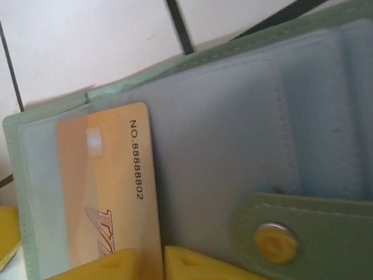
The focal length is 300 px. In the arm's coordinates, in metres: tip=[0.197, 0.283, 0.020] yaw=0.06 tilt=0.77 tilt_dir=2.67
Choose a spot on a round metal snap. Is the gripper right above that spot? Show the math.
Round metal snap: at (276, 242)
Going straight down, the gripper lands at: (153, 262)
Offset right in the picture ≈ 0.037 m
Offset up in the picture ≈ 0.016 m
Picture right, in the arm's axes = (cos(yaw), sin(yaw)) = (cos(0.06), sin(0.06)) = (0.998, 0.060)
Picture up, in the arm's axes = (-sin(yaw), cos(yaw)) = (-0.060, 0.998)
Move = offset right * picture right + offset up * picture up = 0.037 * (0.998, 0.060) + 0.016 * (-0.060, 0.998) = (0.036, 0.018) m
Target = tip + move = (0.197, 0.283) + (0.036, 0.018) = (0.233, 0.301) m
Length of the move = sqrt(0.036^2 + 0.018^2) = 0.040 m
Lined up (within 0.02 m)? 0.040 >= 0.02, so no
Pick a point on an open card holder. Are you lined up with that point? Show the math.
Open card holder: at (221, 151)
Going straight down, the gripper lands at: (153, 262)
Offset right in the picture ≈ 0.020 m
Offset up in the picture ≈ 0.036 m
Picture right, in the arm's axes = (cos(yaw), sin(yaw)) = (cos(0.06), sin(0.06)) = (0.998, 0.060)
Picture up, in the arm's axes = (-sin(yaw), cos(yaw)) = (-0.060, 0.998)
Move = offset right * picture right + offset up * picture up = 0.020 * (0.998, 0.060) + 0.036 * (-0.060, 0.998) = (0.018, 0.037) m
Target = tip + move = (0.197, 0.283) + (0.018, 0.037) = (0.215, 0.320) m
Length of the move = sqrt(0.018^2 + 0.037^2) = 0.041 m
Lined up (within 0.02 m)? 0.041 >= 0.02, so no
